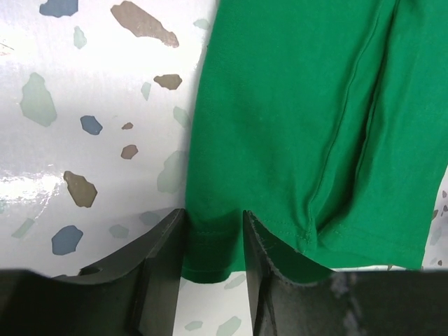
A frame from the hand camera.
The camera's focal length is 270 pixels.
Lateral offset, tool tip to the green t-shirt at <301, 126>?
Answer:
Right: 5.5 centimeters.
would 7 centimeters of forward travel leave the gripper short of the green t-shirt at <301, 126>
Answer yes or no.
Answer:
No.
